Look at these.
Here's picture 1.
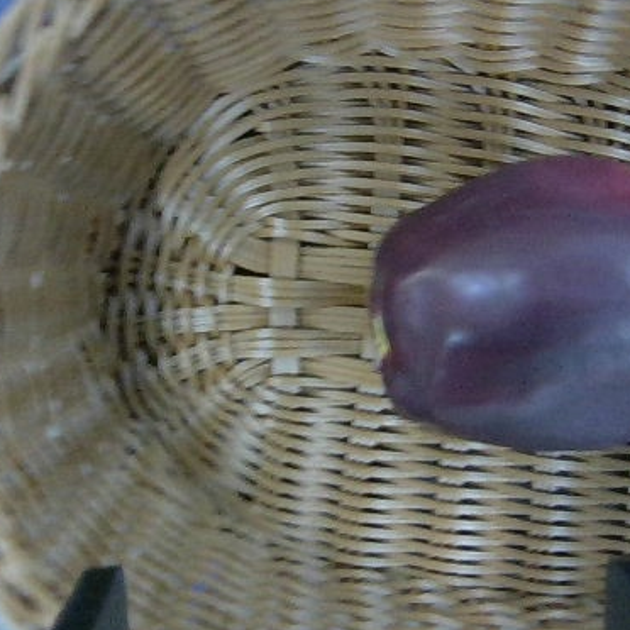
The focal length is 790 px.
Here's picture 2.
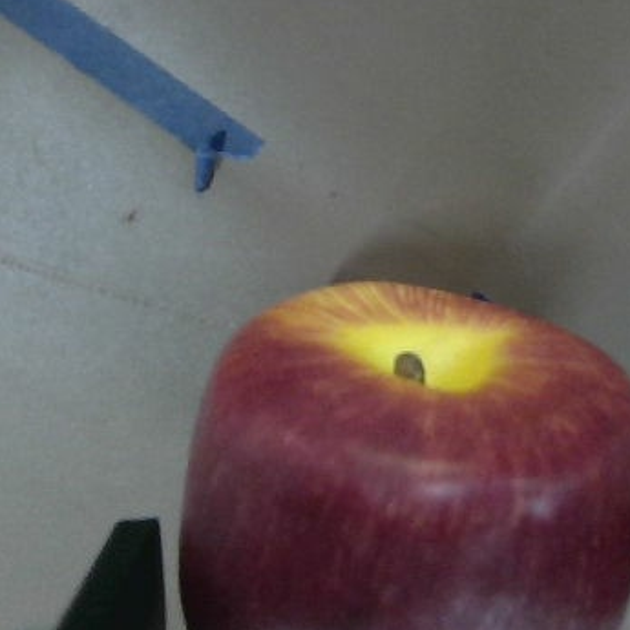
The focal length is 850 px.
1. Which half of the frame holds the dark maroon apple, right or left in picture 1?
right
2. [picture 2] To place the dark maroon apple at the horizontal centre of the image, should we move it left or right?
left
